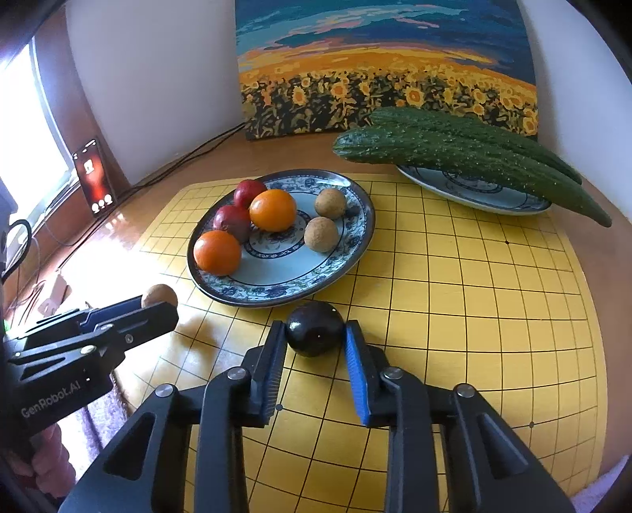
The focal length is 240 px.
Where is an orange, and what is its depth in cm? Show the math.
Position in the image: (273, 209)
Endpoints: (249, 210), (296, 210)
Size in pixels = 296 − 249 = 47 px
Actual size ≈ 3.5 cm
Distance = focal length × actual size ÷ size in pixels = 240 × 3.5 ÷ 47 = 17.9 cm
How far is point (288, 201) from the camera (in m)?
0.169
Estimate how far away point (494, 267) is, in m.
0.137
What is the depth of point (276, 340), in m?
0.102
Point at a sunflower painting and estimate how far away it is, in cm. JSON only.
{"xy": [316, 64], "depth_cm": 27.4}
